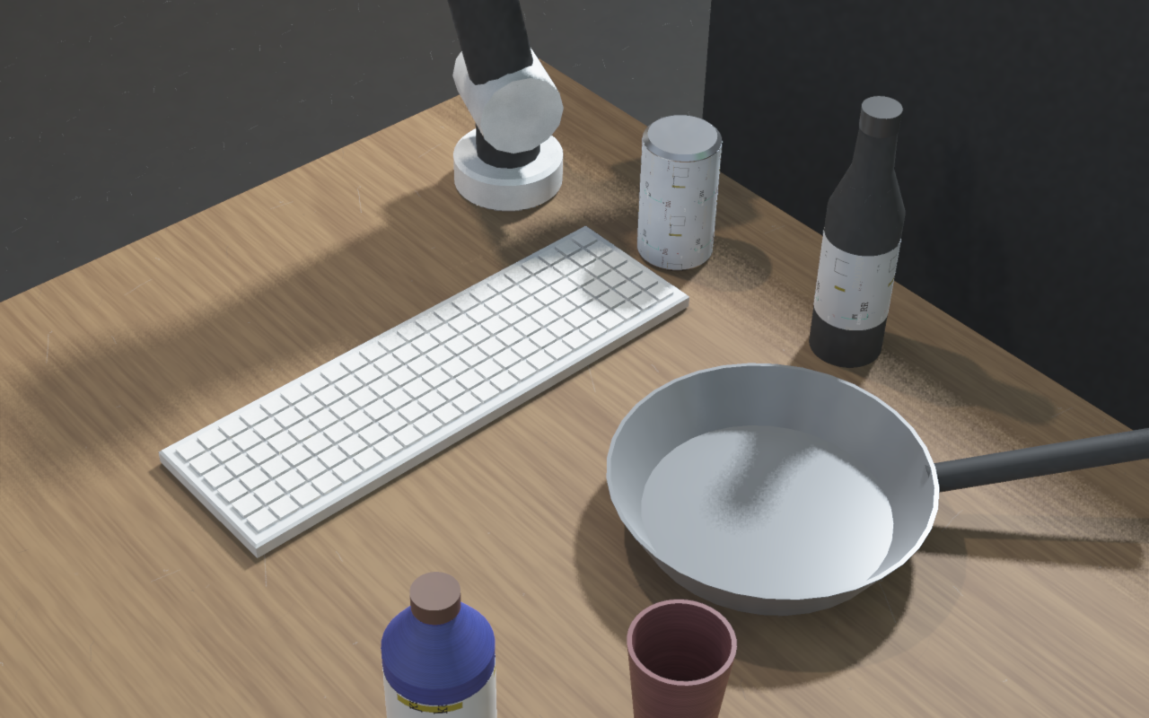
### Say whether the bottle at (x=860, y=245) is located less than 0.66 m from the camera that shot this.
no

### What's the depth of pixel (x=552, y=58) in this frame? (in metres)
2.91

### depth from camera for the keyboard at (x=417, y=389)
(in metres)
1.37

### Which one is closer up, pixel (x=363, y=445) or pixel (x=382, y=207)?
pixel (x=363, y=445)

